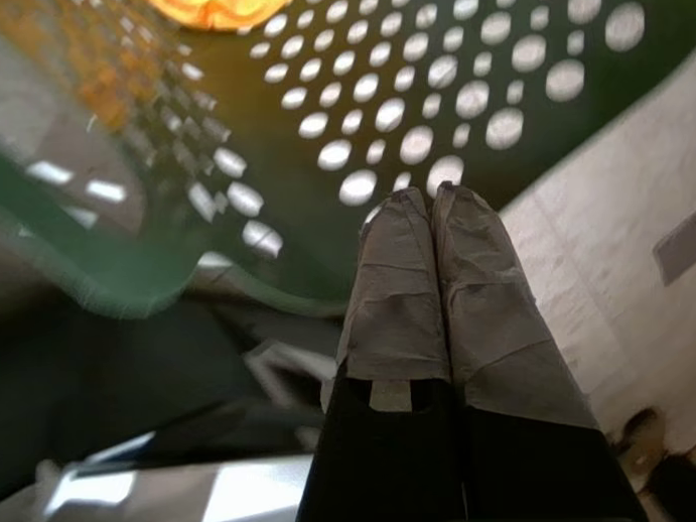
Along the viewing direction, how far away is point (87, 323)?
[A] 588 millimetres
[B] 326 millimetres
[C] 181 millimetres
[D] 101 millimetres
[A] 588 millimetres
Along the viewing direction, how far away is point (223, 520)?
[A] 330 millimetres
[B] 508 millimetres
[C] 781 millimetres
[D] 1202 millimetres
[B] 508 millimetres
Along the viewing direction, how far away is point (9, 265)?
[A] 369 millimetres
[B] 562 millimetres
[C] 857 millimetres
[B] 562 millimetres
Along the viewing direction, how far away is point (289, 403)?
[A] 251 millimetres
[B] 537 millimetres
[B] 537 millimetres
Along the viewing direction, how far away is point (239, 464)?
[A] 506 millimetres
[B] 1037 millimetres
[A] 506 millimetres
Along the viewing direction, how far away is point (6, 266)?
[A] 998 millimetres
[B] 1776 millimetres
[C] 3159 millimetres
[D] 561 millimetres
[D] 561 millimetres
